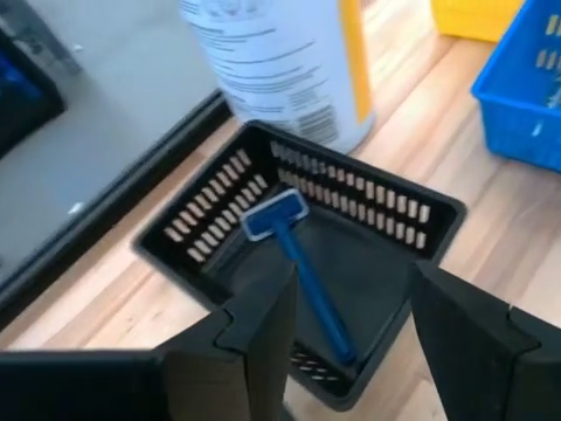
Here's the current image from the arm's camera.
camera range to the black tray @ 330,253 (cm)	24.5
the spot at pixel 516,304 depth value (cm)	19.3
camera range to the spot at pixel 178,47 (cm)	224.7
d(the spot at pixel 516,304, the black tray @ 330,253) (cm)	11.2
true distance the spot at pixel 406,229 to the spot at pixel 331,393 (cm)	10.4
